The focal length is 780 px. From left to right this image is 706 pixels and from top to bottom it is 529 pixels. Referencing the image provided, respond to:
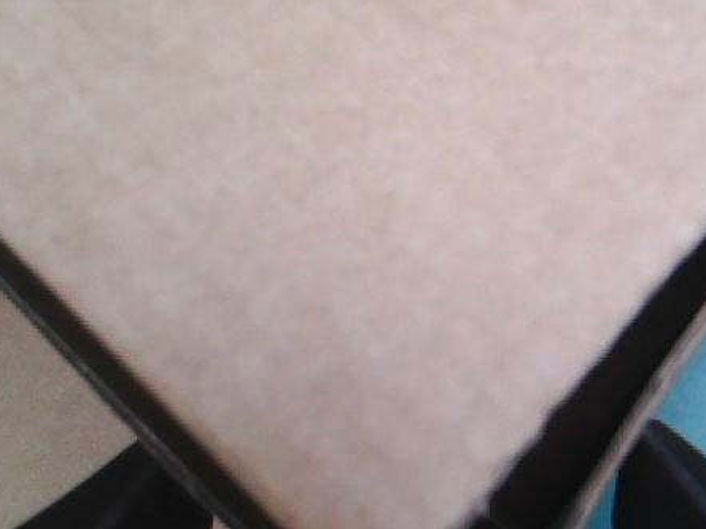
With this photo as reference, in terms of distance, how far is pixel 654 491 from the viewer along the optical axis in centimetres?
10.2

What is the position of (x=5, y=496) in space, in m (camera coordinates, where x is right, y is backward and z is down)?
(-0.127, -0.300, 0.085)

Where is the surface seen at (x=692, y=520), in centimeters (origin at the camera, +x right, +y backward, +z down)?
(4.0, -9.1, 3.0)

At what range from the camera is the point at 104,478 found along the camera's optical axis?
0.322ft

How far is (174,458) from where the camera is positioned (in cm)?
10.2

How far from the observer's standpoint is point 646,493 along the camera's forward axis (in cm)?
10.5

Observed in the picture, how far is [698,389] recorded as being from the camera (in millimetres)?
242

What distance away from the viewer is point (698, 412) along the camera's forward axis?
0.789 feet

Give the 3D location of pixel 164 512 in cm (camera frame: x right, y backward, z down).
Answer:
(-2.4, -10.1, 3.1)

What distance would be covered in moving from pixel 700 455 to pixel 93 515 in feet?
0.25

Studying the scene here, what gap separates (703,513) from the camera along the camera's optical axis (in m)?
0.09

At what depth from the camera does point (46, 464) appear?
298 mm

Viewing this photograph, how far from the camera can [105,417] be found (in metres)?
0.30
